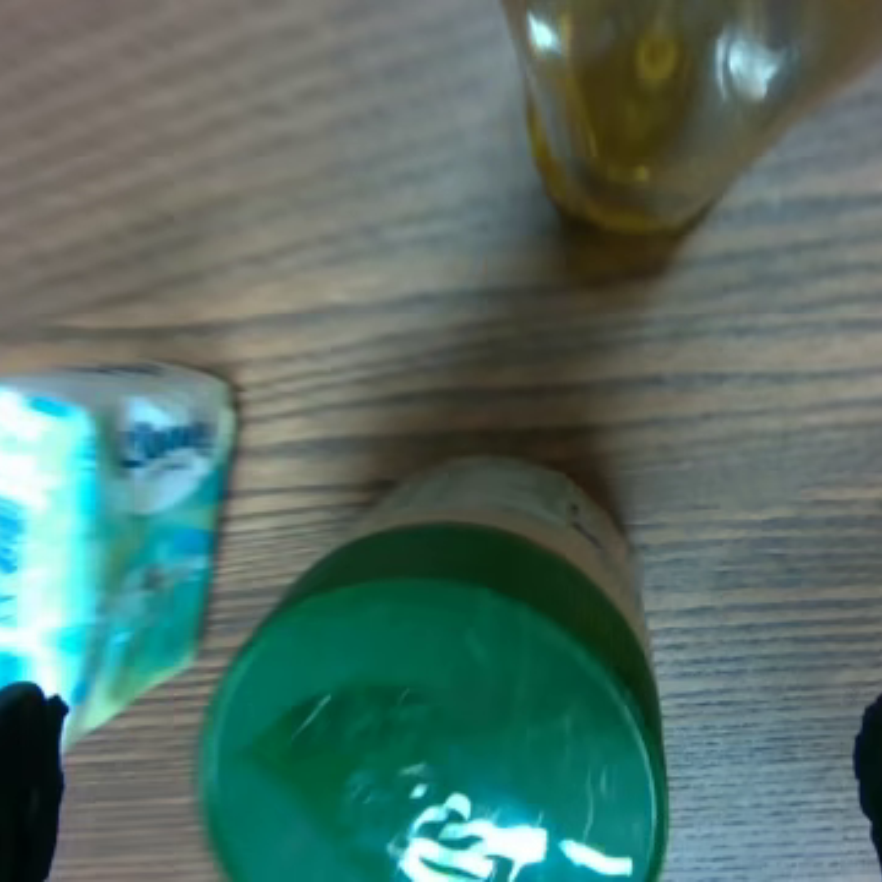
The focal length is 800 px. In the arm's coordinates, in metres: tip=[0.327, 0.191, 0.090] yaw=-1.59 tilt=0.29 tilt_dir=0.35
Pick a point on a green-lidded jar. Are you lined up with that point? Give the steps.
Green-lidded jar: at (429, 748)
Going straight down, the gripper lands at: (487, 694)
Offset right in the picture ≈ -0.007 m
Offset up in the picture ≈ -0.009 m
Picture right, in the arm's axes = (cos(yaw), sin(yaw)) = (cos(-1.59), sin(-1.59)) = (-0.019, -1.000)
Picture up, in the arm's axes = (-sin(yaw), cos(yaw)) = (1.000, -0.019)
Move = offset right × picture right + offset up × picture up = -0.007 × (-0.019, -1.000) + (-0.009) × (1.000, -0.019) = (-0.009, 0.007) m
Target = tip + move = (0.327, 0.191) + (-0.009, 0.007) = (0.318, 0.198) m
Distance to move = √((-0.009)² + 0.007²) = 0.011 m
Lined up (within 0.02 m)? 0.011 < 0.02, so yes
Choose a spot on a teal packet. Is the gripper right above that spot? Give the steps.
Teal packet: at (99, 439)
Going straight down, the gripper lands at: (487, 694)
Offset right in the picture ≈ -0.073 m
Offset up in the picture ≈ 0.026 m
Picture right, in the arm's axes = (cos(yaw), sin(yaw)) = (cos(-1.59), sin(-1.59)) = (-0.019, -1.000)
Picture up, in the arm's axes = (-sin(yaw), cos(yaw)) = (1.000, -0.019)
Move = offset right × picture right + offset up × picture up = -0.073 × (-0.019, -1.000) + 0.026 × (1.000, -0.019) = (0.027, 0.073) m
Target = tip + move = (0.327, 0.191) + (0.027, 0.073) = (0.354, 0.264) m
Distance to move = √(0.027² + 0.073²) = 0.078 m
Lined up (within 0.02 m)? 0.078 ≥ 0.02, so no
